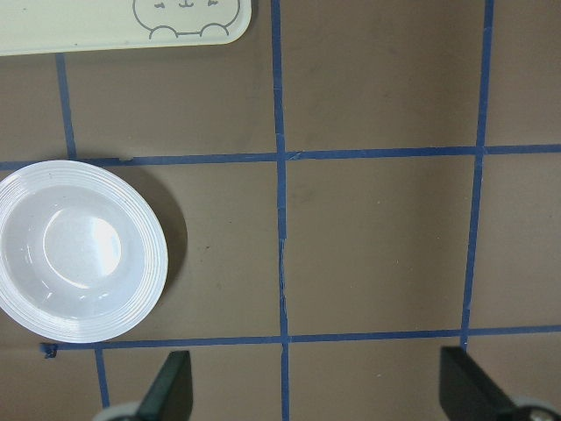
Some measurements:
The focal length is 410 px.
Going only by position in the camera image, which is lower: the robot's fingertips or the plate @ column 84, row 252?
the robot's fingertips
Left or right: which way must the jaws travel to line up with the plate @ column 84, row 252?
left
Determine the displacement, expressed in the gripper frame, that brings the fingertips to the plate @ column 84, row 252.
left 25.5 centimeters, down 3.0 centimeters, forward 33.6 centimeters
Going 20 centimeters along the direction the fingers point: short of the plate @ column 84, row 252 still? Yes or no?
yes
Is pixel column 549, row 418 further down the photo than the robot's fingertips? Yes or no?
yes
